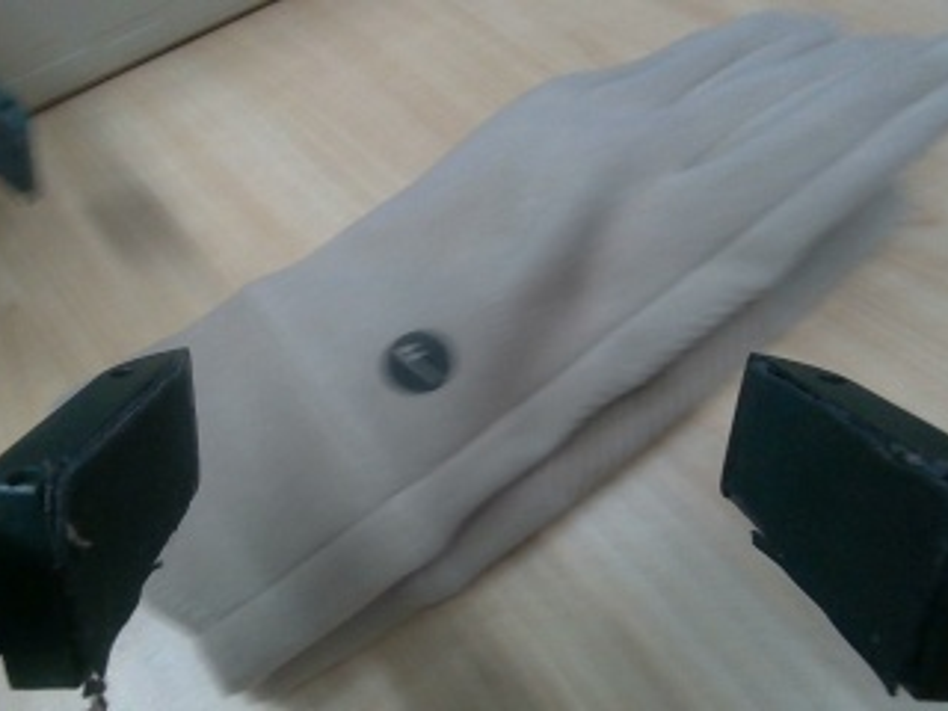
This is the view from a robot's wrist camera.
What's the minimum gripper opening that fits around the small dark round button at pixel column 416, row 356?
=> roughly 13mm
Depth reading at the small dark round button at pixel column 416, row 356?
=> roughly 140mm
